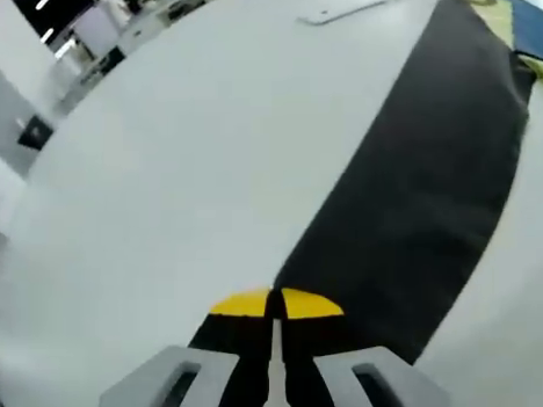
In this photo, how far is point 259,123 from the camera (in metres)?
0.192

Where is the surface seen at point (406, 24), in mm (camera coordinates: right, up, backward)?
(154, 199, -193)

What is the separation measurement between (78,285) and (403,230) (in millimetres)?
296

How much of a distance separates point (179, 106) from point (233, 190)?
163mm

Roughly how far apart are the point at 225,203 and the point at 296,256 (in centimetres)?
6.3

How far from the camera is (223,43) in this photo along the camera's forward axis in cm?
31.6

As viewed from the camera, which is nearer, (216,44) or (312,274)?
(312,274)

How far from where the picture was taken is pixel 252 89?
219 millimetres

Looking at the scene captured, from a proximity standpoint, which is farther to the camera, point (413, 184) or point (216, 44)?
point (216, 44)

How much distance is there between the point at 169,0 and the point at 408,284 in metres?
2.235

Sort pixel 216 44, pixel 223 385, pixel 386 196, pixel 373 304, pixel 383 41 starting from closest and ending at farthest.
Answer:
pixel 223 385, pixel 373 304, pixel 386 196, pixel 383 41, pixel 216 44

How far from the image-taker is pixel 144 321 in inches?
5.79

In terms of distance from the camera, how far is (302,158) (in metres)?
0.160

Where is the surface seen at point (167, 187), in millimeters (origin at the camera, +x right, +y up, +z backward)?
(-89, 13, -199)

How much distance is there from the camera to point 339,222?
132mm

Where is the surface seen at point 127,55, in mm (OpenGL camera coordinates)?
(-1170, 1165, -1462)

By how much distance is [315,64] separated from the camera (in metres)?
0.206

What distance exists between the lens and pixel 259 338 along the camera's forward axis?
0.073 metres

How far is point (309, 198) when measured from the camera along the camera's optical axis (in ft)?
0.476

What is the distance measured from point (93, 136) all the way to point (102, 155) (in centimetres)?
12.5

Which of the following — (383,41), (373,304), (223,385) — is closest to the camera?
(223,385)

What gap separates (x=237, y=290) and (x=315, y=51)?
0.755ft

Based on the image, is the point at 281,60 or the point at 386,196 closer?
the point at 386,196
